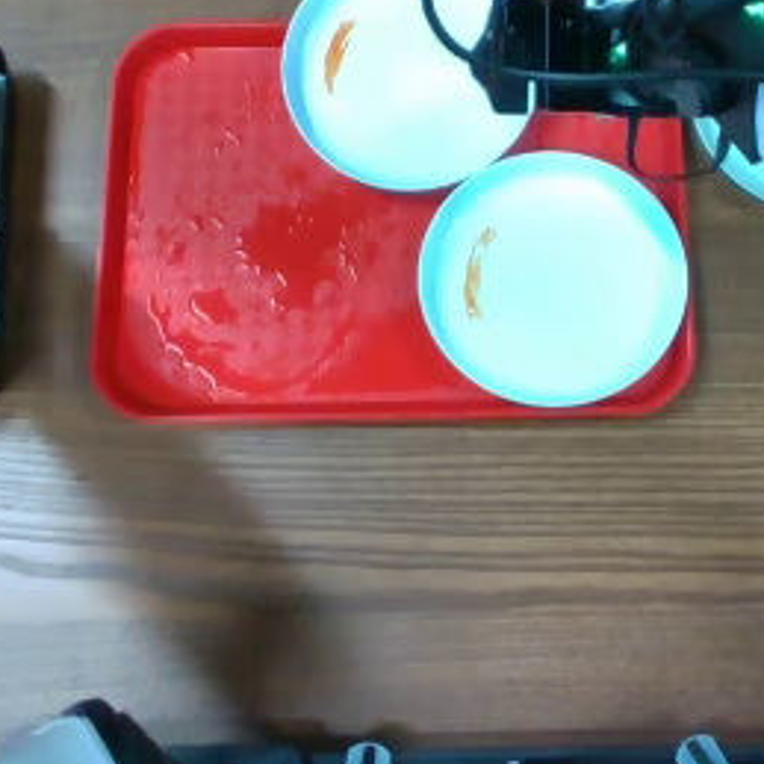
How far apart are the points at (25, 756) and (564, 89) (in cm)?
42.7
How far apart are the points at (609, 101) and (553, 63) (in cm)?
4.2
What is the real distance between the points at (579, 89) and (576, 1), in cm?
4.8
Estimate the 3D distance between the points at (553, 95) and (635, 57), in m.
0.06
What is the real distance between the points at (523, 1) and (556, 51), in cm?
3.6
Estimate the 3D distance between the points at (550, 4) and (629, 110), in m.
0.08
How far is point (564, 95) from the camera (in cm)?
74.1
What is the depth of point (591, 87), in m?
0.75
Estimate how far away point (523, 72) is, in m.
0.75
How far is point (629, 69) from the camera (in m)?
0.71
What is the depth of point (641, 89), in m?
0.72
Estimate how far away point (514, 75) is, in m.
0.75
